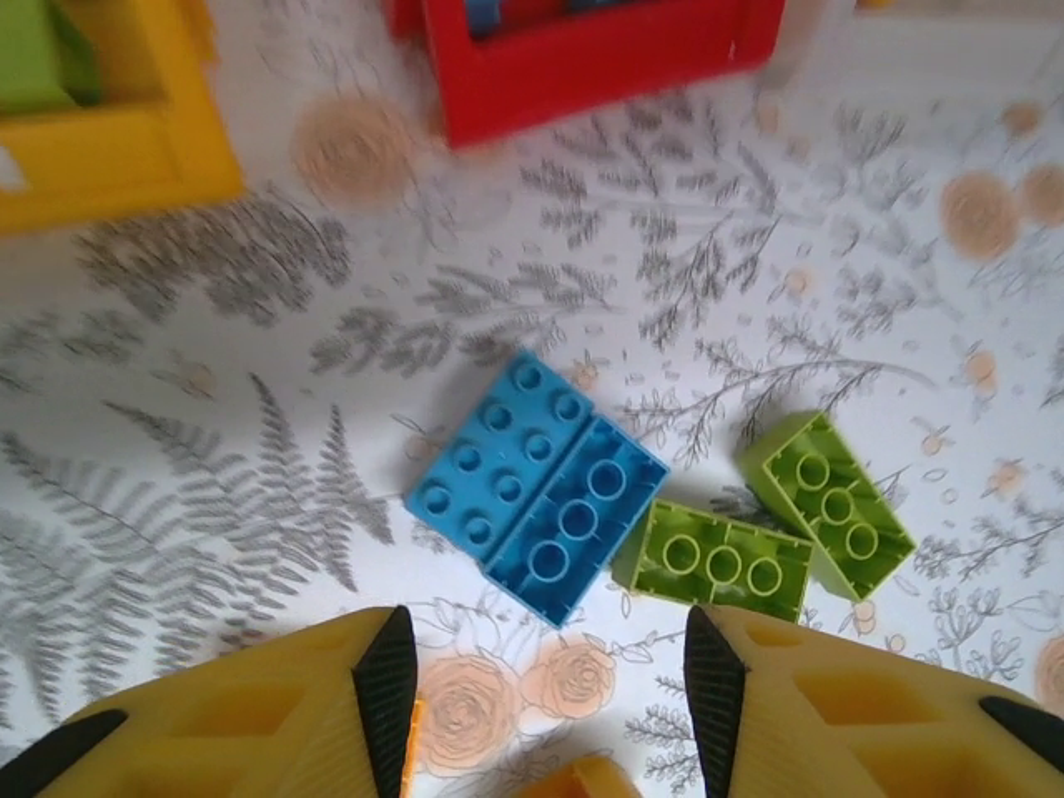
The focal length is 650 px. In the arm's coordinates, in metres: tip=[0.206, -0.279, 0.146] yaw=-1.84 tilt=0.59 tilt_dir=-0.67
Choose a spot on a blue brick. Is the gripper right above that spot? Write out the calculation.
Blue brick: pixel (596, 497)
Where the gripper would land: (456, 541)
Gap right in the picture ~ 0.046 m
Gap up in the picture ~ 0.012 m
Picture right, in the arm's axes = (cos(yaw), sin(yaw)) = (cos(-1.84), sin(-1.84)) = (-0.266, -0.964)
Picture up, in the arm's axes = (-sin(yaw), cos(yaw)) = (0.964, -0.266)
Move = gap right * picture right + gap up * picture up = 0.046 * (-0.266, -0.964) + 0.012 * (0.964, -0.266) = (-0.001, -0.048) m
Goal = tip + move = (0.206, -0.279) + (-0.001, -0.048) = (0.205, -0.327) m
Length of the move = sqrt((-0.001)**2 + (-0.048)**2) = 0.048 m
Lined up (within 0.02 m)? 0.048 >= 0.02, so no
